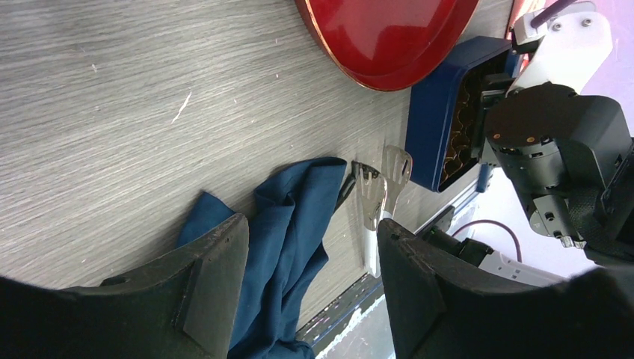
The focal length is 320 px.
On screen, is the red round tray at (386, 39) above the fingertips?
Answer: Yes.
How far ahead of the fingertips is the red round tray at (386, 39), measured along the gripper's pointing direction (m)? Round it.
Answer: Still 0.25 m.
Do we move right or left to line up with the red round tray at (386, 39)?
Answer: The answer is right.
